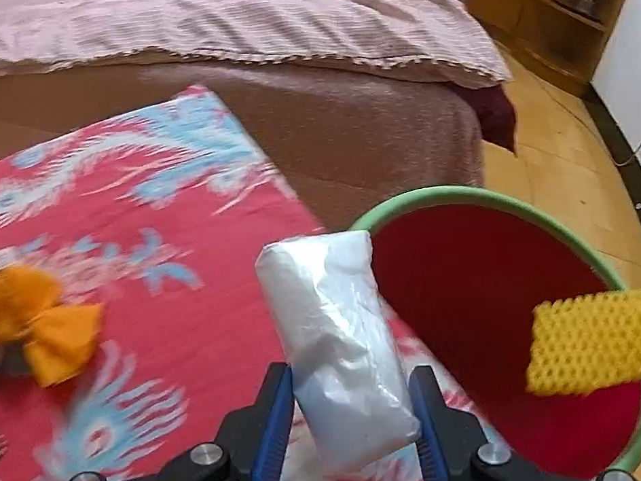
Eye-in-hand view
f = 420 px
**From which side should air be blown at the orange cloth at (15, 301) to move it toward the photo's middle, right or left?**
left

**If the camera pans left, does the orange cloth at (15, 301) leave the frame later or earlier than whatever is at the centre right now?**
later

